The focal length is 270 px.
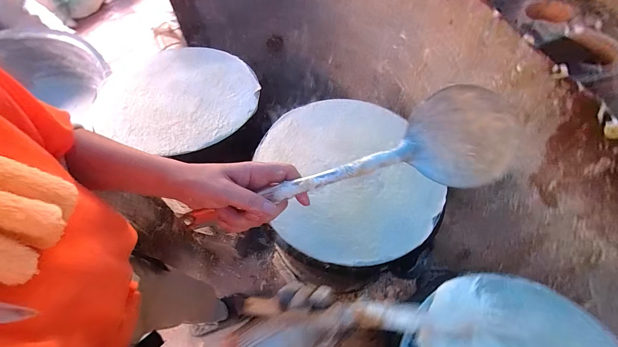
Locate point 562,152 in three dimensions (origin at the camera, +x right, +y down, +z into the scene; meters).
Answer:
(0.483, -0.040, 0.508)

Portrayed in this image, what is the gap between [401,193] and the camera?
0.502m

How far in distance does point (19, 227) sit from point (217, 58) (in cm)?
65.4

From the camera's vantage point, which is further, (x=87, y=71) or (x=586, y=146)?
(x=87, y=71)

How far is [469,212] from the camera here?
0.840 m

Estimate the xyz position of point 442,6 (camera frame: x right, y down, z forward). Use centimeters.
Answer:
(35.4, -44.4, 70.8)

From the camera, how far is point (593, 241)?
0.525 meters

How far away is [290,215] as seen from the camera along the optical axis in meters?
0.476

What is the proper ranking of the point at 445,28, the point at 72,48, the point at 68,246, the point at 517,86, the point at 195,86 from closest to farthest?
the point at 68,246, the point at 517,86, the point at 195,86, the point at 445,28, the point at 72,48

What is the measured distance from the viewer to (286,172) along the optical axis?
0.916ft

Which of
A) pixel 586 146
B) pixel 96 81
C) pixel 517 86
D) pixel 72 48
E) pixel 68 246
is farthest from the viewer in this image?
pixel 96 81

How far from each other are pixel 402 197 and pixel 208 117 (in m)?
0.442

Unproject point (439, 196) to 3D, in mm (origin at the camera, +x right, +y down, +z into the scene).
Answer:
(243, 44, 494)

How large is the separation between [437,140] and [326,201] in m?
0.253

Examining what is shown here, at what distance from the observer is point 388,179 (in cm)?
51.2

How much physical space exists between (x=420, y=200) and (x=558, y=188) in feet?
1.013

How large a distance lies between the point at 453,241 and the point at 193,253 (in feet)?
3.606

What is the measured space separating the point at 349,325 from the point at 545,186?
0.545 metres

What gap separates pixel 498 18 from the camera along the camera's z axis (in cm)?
54.9

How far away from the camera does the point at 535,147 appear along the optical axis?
0.555 meters

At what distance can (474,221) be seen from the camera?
842 mm

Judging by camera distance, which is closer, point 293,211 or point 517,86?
point 293,211
